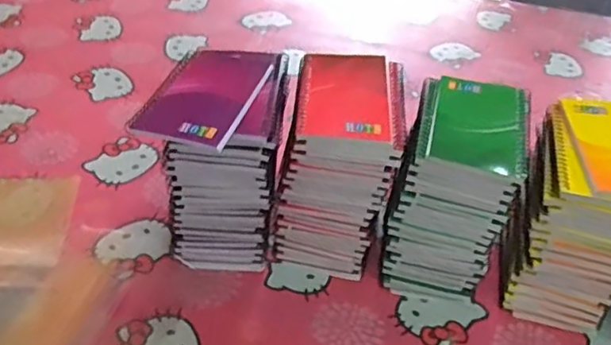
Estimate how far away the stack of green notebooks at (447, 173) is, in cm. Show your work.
Edges: (489, 82), (426, 296)
Physical size ~ 22.0 cm
Apparent size = sqrt((489 - 426)**2 + (296 - 82)**2) = 223 px
Focal length ~ 590 px
Depth = focal length * physical size / apparent size = 590 * 22.0 / 223 = 58.2 cm
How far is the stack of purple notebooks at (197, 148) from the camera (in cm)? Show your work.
Edges: (207, 49), (207, 269)
Physical size ~ 22.1 cm
Apparent size = 269 - 49 = 220 px
Depth = focal length * physical size / apparent size = 590 * 22.1 / 220 = 59.3 cm
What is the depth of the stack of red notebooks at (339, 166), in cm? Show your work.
Edges: (365, 54), (326, 274)
Physical size ~ 22.4 cm
Apparent size = sqrt((365 - 326)**2 + (274 - 54)**2) = 223 px
Depth = focal length * physical size / apparent size = 590 * 22.4 / 223 = 59.3 cm
